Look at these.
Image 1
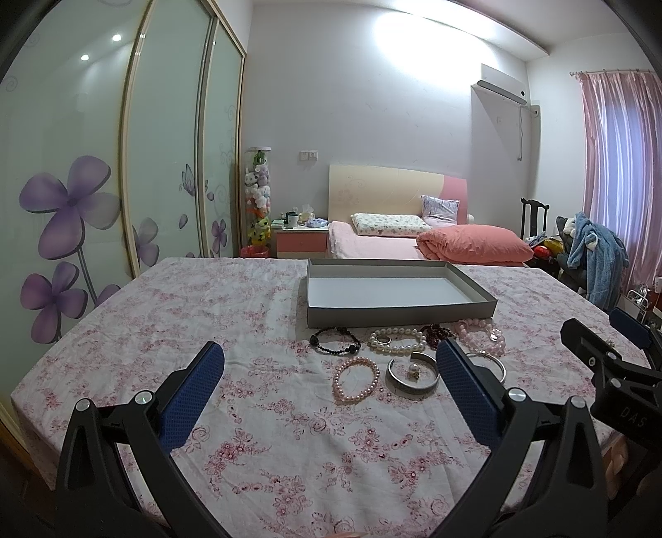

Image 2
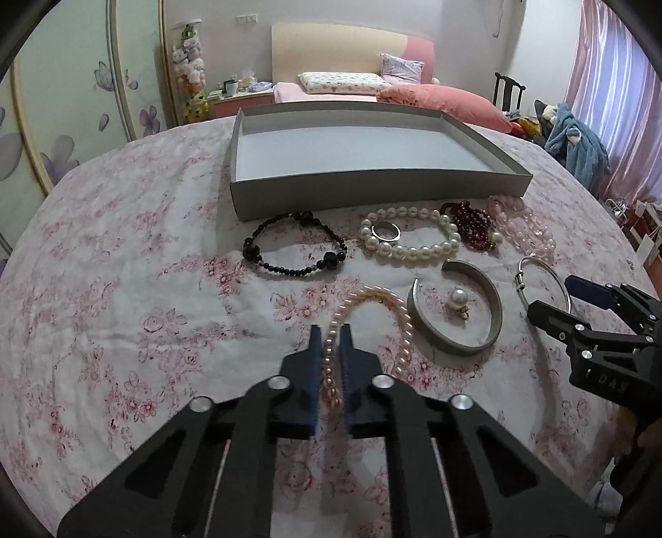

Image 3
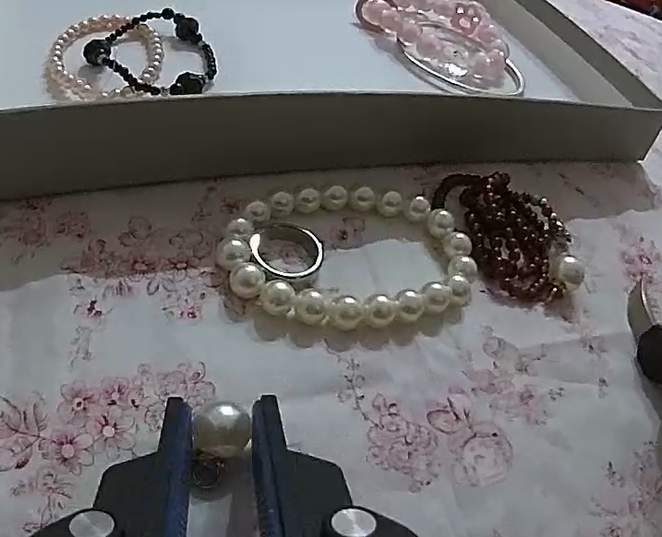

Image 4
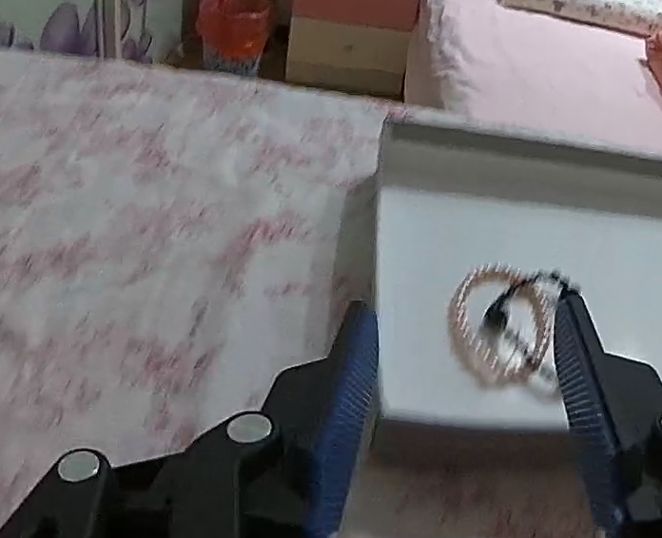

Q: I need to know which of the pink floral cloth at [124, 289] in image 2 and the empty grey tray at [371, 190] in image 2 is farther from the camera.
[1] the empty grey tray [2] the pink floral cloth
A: 1
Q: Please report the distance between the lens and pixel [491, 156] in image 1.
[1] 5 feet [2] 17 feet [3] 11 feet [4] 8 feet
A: 4
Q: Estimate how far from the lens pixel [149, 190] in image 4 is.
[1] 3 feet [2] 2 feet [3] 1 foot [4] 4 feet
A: 3
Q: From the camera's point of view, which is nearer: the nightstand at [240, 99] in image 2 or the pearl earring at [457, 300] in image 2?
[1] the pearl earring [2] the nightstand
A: 1
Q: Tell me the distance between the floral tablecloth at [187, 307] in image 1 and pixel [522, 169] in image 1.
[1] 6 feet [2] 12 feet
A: 2
